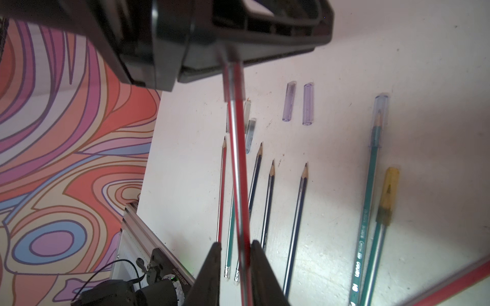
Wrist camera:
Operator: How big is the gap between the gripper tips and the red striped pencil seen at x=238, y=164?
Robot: 4.8 cm.
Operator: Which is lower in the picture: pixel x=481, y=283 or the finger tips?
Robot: Pixel x=481, y=283.
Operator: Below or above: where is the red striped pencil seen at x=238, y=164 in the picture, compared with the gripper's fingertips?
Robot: Above.
